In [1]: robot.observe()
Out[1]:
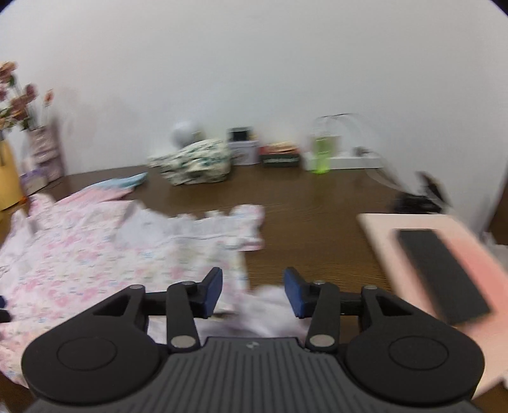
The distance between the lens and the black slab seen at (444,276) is 16.5 centimetres.
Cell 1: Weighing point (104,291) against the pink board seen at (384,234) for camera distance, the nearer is point (104,291).
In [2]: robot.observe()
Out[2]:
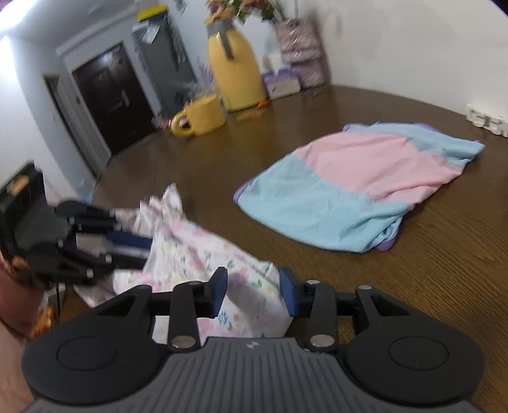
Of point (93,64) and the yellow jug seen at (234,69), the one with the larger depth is point (93,64).
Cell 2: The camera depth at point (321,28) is 55.4 centimetres.
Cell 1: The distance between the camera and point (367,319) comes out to 7.0 centimetres.
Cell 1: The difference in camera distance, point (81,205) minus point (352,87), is -15.9 centimetres.
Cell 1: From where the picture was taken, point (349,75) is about 53.0 centimetres away.
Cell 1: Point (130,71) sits 60.1 centimetres from the camera.
